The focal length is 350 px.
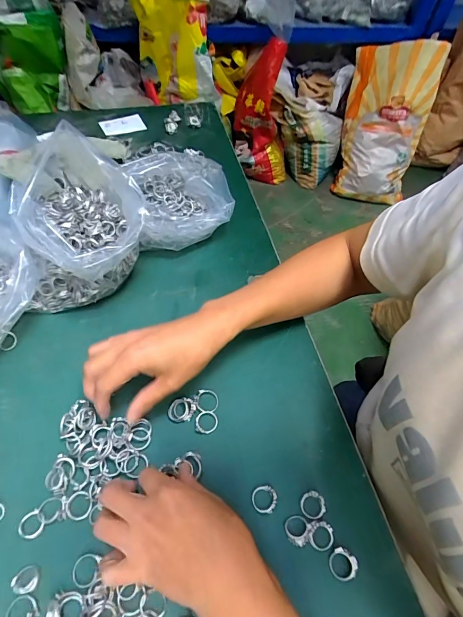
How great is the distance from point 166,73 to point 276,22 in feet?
1.649

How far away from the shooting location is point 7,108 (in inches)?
53.73

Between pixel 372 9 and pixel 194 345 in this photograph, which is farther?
pixel 372 9

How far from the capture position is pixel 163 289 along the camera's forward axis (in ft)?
1.485

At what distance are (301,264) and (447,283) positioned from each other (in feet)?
0.544

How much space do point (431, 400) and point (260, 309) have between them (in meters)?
0.165

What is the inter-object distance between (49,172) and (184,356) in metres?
0.370

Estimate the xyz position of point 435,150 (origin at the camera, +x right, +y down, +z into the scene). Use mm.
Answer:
(1053, -820, 1824)

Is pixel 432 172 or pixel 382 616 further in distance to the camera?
pixel 432 172

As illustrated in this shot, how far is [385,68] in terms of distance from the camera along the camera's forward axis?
57.62 inches

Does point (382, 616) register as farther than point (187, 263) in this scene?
No

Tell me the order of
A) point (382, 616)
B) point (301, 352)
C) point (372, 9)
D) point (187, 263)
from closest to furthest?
point (382, 616) → point (301, 352) → point (187, 263) → point (372, 9)

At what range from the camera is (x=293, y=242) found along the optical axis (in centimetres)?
149.6

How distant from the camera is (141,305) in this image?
0.438m

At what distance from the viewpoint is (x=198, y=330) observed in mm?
316

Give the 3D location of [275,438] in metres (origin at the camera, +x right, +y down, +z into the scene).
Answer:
(0.045, 0.131, 0.355)

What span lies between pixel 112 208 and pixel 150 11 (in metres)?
1.172

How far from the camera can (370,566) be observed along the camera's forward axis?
298mm

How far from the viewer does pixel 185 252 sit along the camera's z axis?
0.488 meters

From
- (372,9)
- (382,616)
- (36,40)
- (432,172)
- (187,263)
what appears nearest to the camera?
(382,616)

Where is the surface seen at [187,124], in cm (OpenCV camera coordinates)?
(-8.5, -35.2, 67.5)

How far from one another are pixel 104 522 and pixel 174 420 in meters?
0.112

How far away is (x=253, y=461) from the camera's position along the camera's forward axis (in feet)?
1.114
